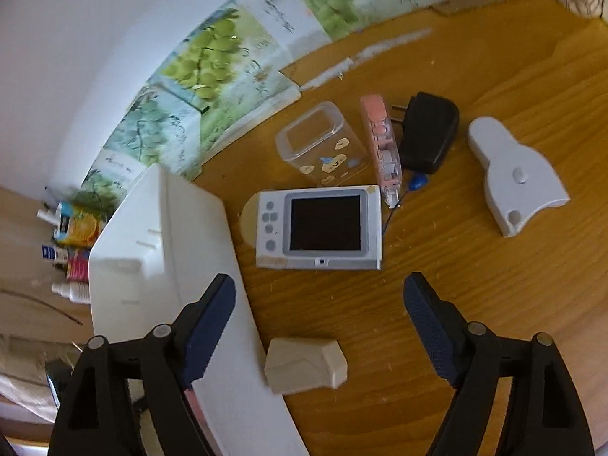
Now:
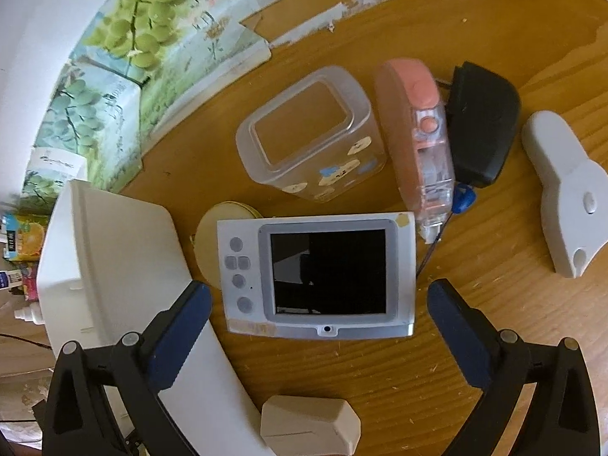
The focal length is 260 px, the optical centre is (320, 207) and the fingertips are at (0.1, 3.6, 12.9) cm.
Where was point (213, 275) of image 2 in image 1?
[250, 235]
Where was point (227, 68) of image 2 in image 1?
[270, 104]
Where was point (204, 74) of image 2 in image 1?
[254, 107]
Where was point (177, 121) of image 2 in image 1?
[231, 140]
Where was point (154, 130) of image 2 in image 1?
[213, 146]
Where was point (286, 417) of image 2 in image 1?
[285, 346]
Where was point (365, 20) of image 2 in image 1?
[364, 70]
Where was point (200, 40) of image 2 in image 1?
[250, 81]
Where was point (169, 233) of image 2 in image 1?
[221, 216]
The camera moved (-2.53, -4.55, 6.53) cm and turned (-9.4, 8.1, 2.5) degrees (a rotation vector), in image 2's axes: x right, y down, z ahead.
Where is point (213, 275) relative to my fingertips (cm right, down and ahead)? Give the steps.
Same point in image 1: (250, 235)
Lens distortion: small
With the camera's turn undone = (250, 235) rotated by (9.4, -8.1, -2.5) degrees = (210, 196)
Shift in y = 196 - 275 = -79 px
Pixels from centre = 196 - 207 = -11 px
Depth = (focal length · move down - pixels from centre · move ahead) / shift = (260 · (-4.55) - (-11) · 6.53) / (-79) = (-1183 - (-71.83)) / (-79) = -1111.17 / (-79) = 14.1 cm
Right of the camera ≈ -6.4 cm
Down from the camera ≈ 4.1 cm
From the fingertips = (right, down, depth) - fingertips = (-6.4, 4.1, 14.1) - (0.1, 3.6, 12.9) = (-6.5, 0.5, 1.2) cm
Would closing now pinch that exact spot? no
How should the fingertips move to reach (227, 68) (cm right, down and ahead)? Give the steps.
Same point in image 1: (270, 104)
Lens distortion: too large to triangulate
Estimated depth ≈ 17.0 cm
Right of the camera ≈ -7.1 cm
Down from the camera ≈ -10.7 cm
From the fingertips = (right, down, depth) - fingertips = (-7.1, -10.7, 17.0) - (0.1, 3.6, 12.9) = (-7.2, -14.3, 4.1) cm
Would closing now pinch that exact spot? no
